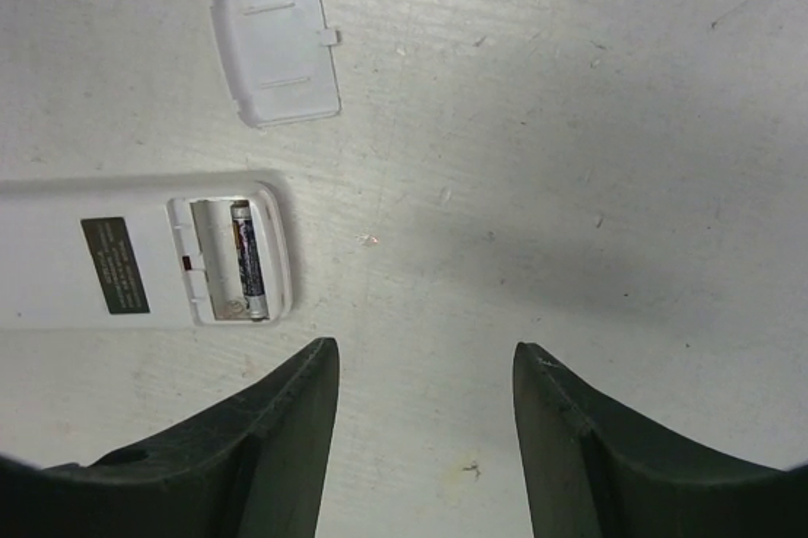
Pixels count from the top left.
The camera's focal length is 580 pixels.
<question>To look directly at the small cylindrical battery at x=244, y=234, should a person sharing the camera's viewpoint turn right or left?
a: left
b: right</question>
<answer>a</answer>
<question>Which half of the picture (left or right) would you mask so that the small cylindrical battery at x=244, y=234 stays visible?
a: right
b: left</question>
<answer>a</answer>
